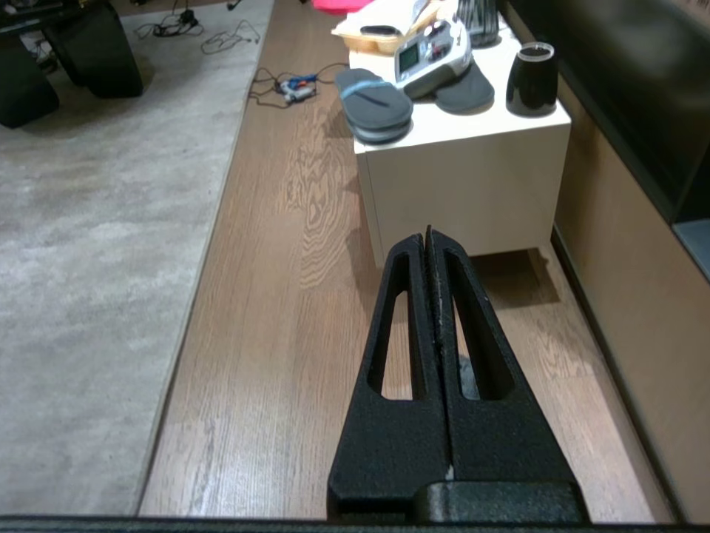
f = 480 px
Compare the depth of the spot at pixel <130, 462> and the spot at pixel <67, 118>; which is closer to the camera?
The spot at pixel <130, 462>.
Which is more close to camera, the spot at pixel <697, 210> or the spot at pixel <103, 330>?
The spot at pixel <697, 210>.
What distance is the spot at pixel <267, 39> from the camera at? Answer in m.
Around 2.30 m.
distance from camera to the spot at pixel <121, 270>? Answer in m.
Around 1.32 m.
